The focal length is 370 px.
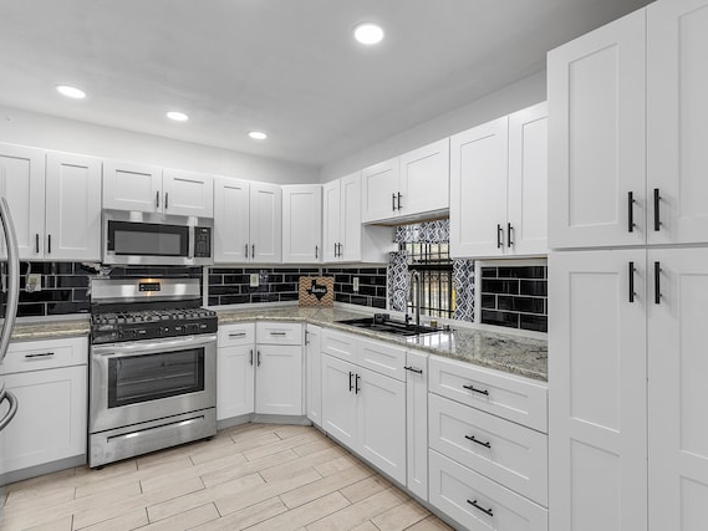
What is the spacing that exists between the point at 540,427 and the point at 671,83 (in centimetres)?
134

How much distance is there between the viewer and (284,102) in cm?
275

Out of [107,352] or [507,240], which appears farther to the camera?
[107,352]

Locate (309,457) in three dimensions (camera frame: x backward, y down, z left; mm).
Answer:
(-2697, 1388, 322)

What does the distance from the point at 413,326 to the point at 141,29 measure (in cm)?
242

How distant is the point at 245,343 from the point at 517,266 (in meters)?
2.28

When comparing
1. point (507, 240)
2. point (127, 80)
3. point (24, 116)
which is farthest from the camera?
point (24, 116)

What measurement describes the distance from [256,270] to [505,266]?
258 cm

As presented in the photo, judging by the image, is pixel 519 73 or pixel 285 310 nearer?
pixel 519 73

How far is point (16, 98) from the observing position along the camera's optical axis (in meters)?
2.73

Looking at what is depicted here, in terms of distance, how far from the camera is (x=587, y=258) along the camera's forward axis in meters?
1.40

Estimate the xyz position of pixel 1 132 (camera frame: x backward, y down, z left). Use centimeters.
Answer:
(-285, -100, 264)

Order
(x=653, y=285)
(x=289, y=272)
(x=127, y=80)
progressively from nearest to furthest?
1. (x=653, y=285)
2. (x=127, y=80)
3. (x=289, y=272)

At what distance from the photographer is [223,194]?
348 centimetres

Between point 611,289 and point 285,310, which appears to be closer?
point 611,289

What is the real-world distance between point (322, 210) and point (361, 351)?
168 centimetres

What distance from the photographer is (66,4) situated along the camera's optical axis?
5.74 feet

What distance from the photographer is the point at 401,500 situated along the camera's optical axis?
2193mm

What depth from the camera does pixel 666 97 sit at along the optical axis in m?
1.19

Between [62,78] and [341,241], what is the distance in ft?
7.40

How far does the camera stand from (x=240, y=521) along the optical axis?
201 centimetres

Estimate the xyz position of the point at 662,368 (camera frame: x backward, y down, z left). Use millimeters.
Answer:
(-1198, 341, -1018)

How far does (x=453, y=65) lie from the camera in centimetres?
219
